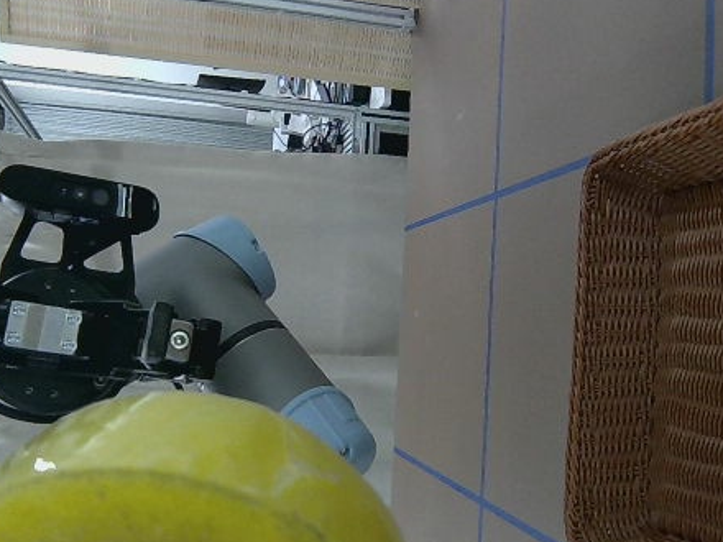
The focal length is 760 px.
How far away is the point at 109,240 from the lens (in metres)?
0.43

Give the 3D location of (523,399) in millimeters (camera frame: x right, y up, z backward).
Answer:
(187, -150, -888)

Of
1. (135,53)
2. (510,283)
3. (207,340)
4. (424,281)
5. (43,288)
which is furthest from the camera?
(135,53)

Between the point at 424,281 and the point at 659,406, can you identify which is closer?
the point at 659,406

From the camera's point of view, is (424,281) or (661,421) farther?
(424,281)

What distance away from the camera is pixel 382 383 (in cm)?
183.5

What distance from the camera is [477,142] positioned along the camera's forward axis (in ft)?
3.54

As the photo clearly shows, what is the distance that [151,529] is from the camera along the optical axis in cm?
12.2

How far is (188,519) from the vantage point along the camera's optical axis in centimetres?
12.3

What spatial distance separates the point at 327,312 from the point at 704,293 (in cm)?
130.7

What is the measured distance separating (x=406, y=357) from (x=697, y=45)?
790mm

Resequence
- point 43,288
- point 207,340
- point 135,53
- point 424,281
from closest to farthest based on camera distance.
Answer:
point 43,288
point 207,340
point 424,281
point 135,53

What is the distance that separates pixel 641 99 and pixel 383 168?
1.24 meters

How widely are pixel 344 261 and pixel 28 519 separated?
175.4cm

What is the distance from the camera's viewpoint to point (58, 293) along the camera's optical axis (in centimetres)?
41.0

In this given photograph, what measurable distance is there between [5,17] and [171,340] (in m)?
1.54

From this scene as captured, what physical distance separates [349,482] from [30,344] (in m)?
0.29

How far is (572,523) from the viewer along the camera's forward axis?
615 mm

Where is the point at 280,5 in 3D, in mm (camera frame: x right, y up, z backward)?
(-140, 455, -1306)

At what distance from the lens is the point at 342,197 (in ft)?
6.20

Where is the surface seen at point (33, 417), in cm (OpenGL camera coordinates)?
(-18.2, -8.2, -41.0)

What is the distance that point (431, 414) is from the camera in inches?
46.48
